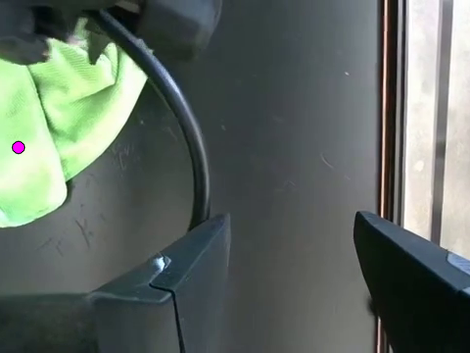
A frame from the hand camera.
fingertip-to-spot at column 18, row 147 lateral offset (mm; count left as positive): 215
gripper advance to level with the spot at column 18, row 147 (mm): 151
